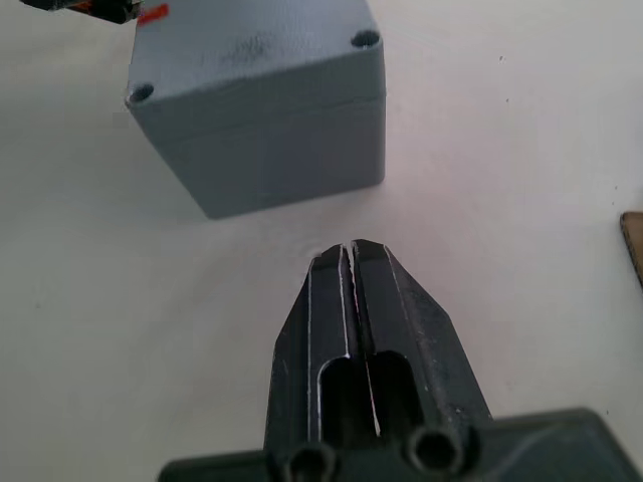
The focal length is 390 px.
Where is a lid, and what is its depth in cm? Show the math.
Position in the image: (251, 45)
Edge pixels: (130, 70), (383, 70)
Apparent span = 383 - 130 = 253 px
True span: about 6.7 cm
Distance from the camera = focal length * true span / apparent span = 390 * 6.7 / 253 = 10.3 cm
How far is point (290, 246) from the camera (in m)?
0.130
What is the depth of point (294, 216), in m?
0.137
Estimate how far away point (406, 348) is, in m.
0.061
